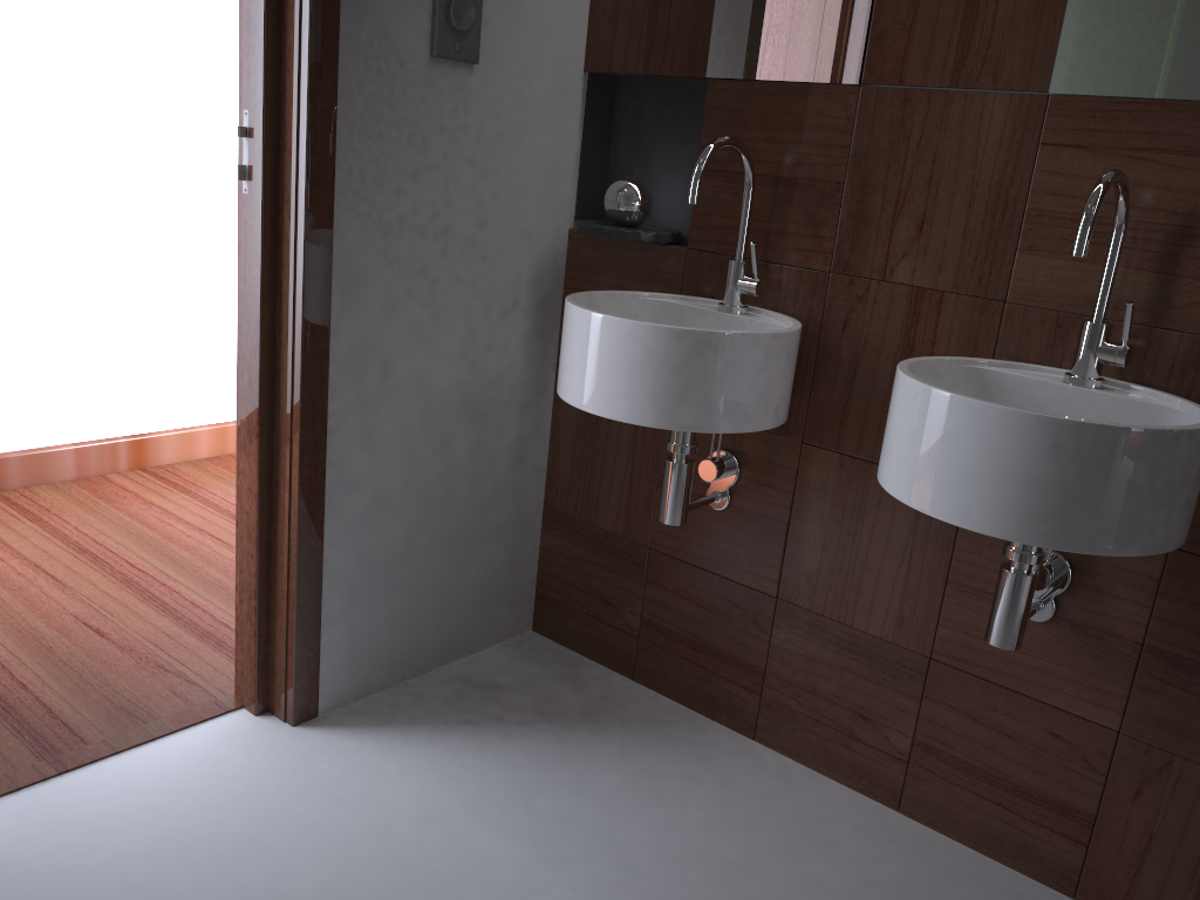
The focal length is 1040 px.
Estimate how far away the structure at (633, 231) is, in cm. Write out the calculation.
Opposite edges: (573, 226), (680, 238)
Actual size ≈ 22.2 cm
Size in pixels = √((680 − 573)² + (238 − 226)²) = 108 px
Distance = focal length × actual size / size in pixels = 1040 × 22.2 / 108 = 213.8 cm
